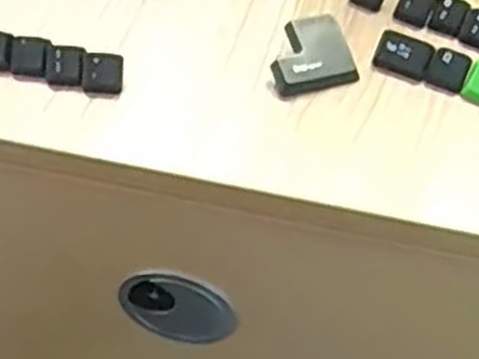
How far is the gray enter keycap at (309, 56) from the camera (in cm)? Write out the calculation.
Endpoints: (270, 69), (350, 50)
True size ≈ 3.9 cm
Size in the image = sqrt((350 - 270)^2 + (69 - 50)^2) = 82 px
Focal length ≈ 800 px
Distance from the camera = focal length * true size / size in the image = 800 * 3.9 / 82 = 38.0 cm
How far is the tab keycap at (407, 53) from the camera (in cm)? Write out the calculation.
Endpoints: (377, 46), (428, 64)
True size ≈ 2.6 cm
Size in the image = sqrt((428 - 377)^2 + (64 - 46)^2) = 54 px
Distance from the camera = focal length * true size / size in the image = 800 * 2.6 / 54 = 38.5 cm
